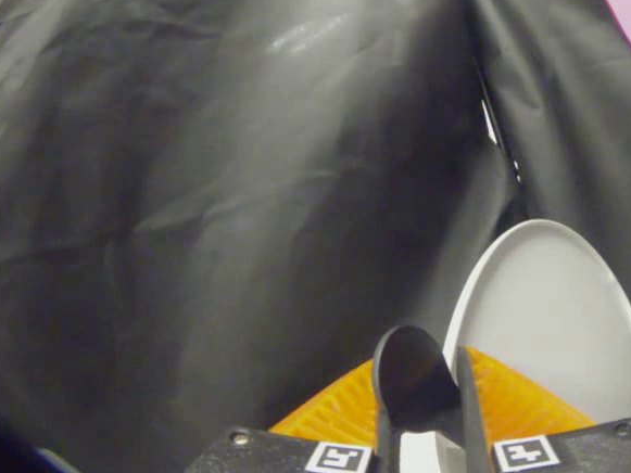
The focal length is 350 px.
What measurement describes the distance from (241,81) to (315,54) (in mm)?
115

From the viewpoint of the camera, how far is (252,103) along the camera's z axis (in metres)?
0.412

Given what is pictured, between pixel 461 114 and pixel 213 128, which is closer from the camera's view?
pixel 213 128

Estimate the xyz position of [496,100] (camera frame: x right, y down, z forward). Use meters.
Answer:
(0.317, -0.286, 0.526)

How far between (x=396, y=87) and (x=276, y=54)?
0.611 feet

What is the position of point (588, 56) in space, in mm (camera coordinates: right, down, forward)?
(423, -341, 366)

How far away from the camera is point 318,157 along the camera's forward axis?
41.6 cm

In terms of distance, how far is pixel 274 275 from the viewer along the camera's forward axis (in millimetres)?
390

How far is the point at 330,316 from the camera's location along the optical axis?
0.405 metres

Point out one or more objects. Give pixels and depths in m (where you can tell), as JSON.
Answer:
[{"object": "white toilet lid", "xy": [557, 318]}, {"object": "black cloth wall", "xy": [189, 122], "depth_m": 0.395}]

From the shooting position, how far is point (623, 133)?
1.185 feet

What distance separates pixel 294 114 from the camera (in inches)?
16.37

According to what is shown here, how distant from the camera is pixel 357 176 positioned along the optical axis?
434mm

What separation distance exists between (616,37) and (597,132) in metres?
0.205

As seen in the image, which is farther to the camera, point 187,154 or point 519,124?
point 519,124

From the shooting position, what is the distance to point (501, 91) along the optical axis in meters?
0.514

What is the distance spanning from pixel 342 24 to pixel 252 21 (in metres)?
0.144
